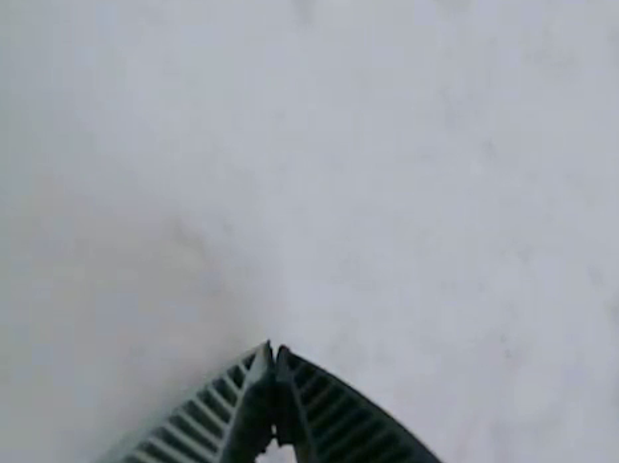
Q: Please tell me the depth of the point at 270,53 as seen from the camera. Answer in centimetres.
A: 11.7 cm.
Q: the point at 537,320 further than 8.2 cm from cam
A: Yep.
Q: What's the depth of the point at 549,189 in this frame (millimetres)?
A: 119 mm.
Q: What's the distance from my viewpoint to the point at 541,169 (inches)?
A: 4.7 in.
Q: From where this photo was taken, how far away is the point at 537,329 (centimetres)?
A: 12.3 cm.
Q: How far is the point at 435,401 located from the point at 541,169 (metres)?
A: 0.051 m.
